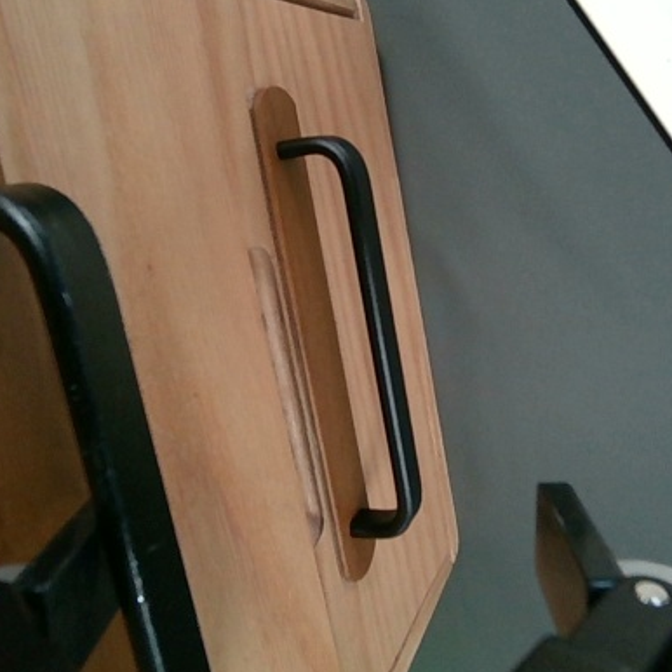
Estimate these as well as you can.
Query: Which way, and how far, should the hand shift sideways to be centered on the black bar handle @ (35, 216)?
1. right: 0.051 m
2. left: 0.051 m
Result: 2
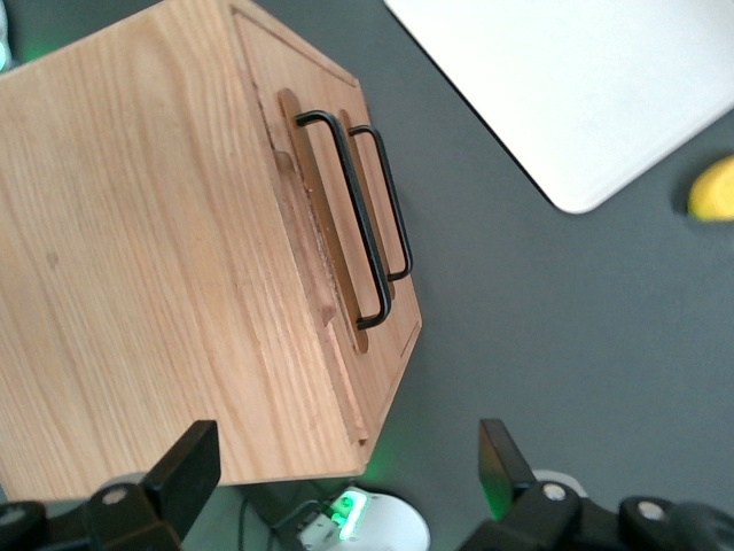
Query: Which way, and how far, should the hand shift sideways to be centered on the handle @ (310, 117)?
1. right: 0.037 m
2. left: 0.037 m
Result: 2
